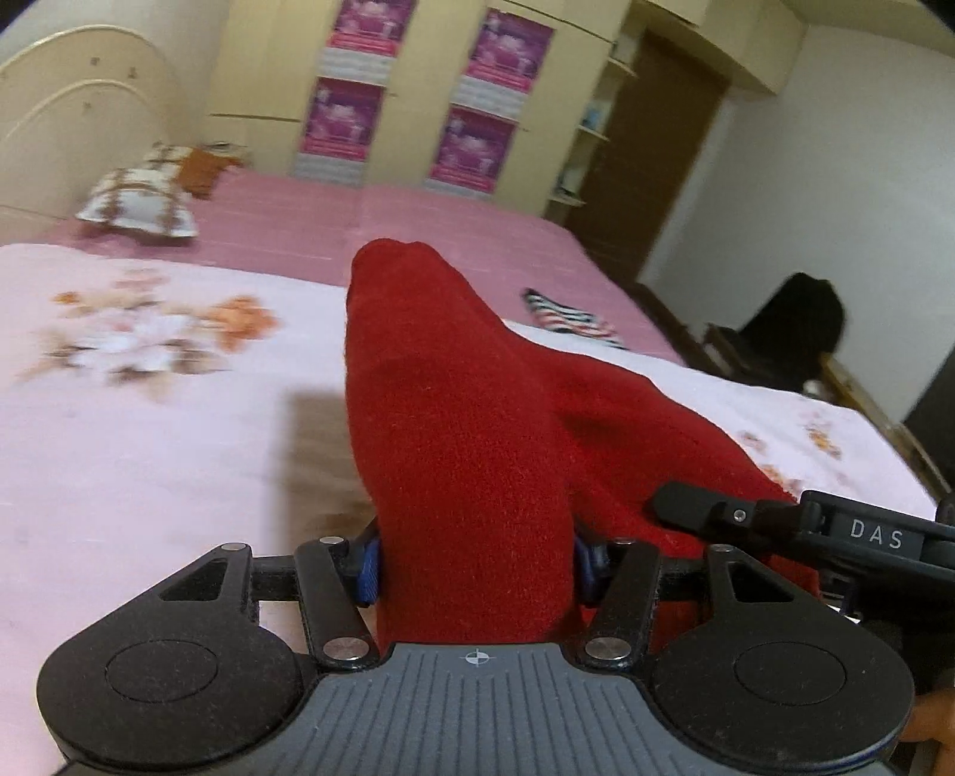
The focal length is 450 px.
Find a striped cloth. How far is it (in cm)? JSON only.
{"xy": [567, 317], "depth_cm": 113.2}
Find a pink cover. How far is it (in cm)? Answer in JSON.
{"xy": [299, 215], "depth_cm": 131.3}
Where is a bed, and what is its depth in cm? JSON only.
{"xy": [120, 454], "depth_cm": 22.1}
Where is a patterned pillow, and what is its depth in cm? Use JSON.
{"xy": [141, 203], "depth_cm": 83.5}
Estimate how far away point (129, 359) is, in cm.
27.8
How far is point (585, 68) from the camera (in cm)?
184.1
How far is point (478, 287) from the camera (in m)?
1.113
